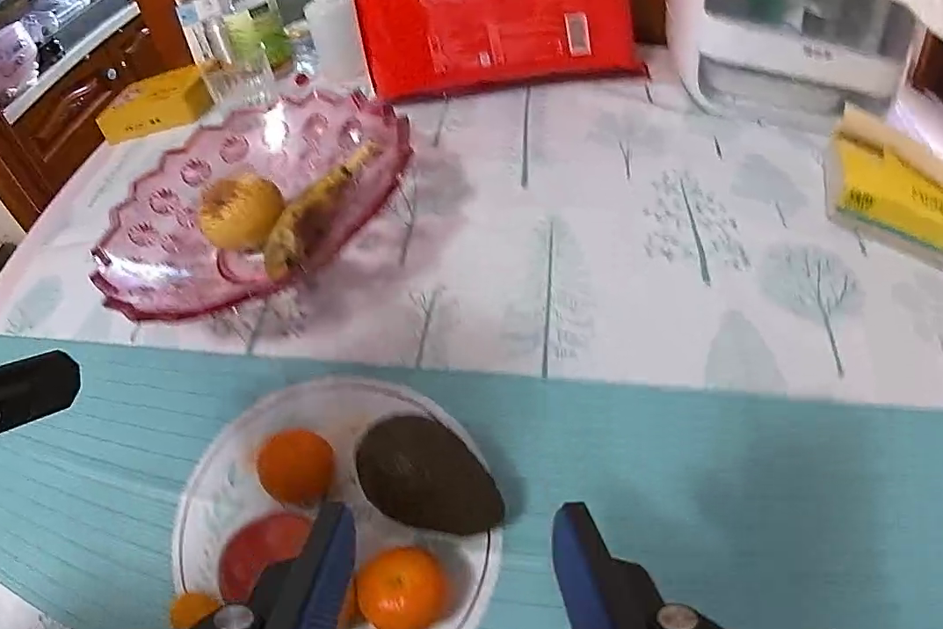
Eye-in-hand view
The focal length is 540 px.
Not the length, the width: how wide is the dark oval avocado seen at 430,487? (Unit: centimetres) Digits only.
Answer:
5.3
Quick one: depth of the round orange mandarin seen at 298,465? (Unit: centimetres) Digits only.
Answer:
28.0
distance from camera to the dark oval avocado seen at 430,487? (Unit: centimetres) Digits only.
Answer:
25.7
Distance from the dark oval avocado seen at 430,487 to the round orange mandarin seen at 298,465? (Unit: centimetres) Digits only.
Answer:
7.7
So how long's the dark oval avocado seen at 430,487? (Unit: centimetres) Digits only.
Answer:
7.7
